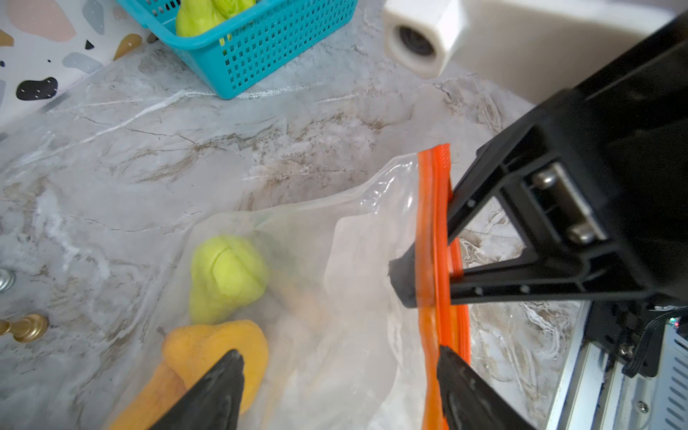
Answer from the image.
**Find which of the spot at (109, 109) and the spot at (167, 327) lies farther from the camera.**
The spot at (109, 109).

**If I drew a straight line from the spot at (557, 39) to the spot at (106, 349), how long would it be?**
~0.387 m.

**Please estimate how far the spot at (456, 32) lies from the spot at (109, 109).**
~0.454 m.

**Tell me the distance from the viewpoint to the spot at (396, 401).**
~0.243 m.

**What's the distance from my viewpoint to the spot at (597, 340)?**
~0.270 m.

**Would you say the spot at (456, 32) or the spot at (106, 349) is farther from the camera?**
The spot at (106, 349).

